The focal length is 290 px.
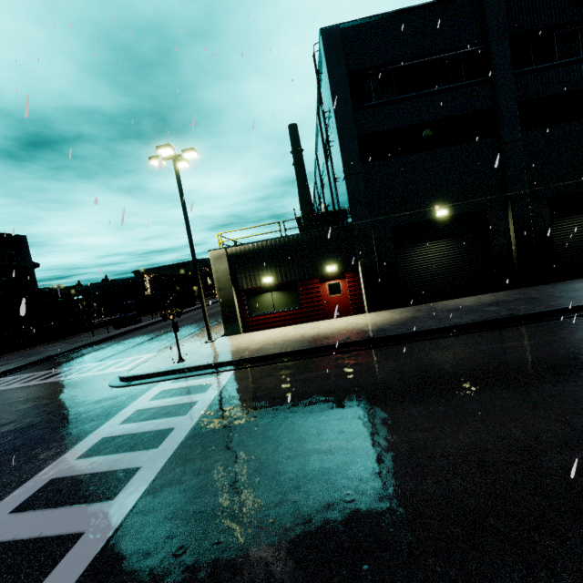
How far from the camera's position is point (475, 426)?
4973 mm

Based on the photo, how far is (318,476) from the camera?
4445mm

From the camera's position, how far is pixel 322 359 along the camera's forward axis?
1012 cm

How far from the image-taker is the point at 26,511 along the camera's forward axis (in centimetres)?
486

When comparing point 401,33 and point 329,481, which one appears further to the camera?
point 401,33

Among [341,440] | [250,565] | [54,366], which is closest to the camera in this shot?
[250,565]

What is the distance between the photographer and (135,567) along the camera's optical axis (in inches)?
137

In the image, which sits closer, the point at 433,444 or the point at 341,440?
the point at 433,444

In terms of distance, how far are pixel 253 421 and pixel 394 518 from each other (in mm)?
3713

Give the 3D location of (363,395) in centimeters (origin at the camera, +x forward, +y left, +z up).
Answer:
(685, -170, -245)

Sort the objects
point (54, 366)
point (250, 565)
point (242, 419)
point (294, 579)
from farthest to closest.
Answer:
point (54, 366) > point (242, 419) > point (250, 565) > point (294, 579)

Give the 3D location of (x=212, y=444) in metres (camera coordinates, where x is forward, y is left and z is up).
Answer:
(5.92, 1.60, -3.10)

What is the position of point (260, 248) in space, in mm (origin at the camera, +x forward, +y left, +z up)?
(16203, 1747, 2405)

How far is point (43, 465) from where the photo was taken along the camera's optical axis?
6.29 meters

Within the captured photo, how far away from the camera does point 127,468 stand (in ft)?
18.3

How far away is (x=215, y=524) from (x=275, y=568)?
3.70 ft

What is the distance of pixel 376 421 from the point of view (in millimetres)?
5680

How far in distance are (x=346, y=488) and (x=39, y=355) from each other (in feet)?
91.6

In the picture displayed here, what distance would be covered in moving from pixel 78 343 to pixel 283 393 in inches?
1046

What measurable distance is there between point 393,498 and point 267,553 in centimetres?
170

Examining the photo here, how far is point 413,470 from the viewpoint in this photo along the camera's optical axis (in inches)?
167

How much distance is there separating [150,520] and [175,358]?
379 inches

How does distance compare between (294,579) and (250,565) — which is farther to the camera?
(250,565)
